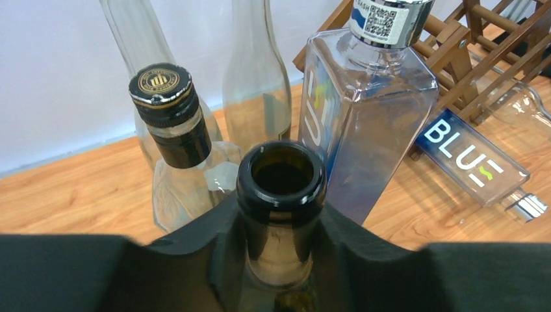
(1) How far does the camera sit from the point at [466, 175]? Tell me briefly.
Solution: Roughly 0.338 m from the viewpoint.
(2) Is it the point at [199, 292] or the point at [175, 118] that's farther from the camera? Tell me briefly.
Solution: The point at [175, 118] lies farther out.
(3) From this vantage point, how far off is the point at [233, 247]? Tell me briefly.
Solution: 0.100 m.
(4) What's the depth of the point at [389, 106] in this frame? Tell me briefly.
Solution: It's roughly 0.143 m from the lens.
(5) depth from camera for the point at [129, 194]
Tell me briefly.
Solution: Roughly 0.405 m.
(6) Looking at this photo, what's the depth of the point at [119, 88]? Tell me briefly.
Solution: Around 0.425 m.
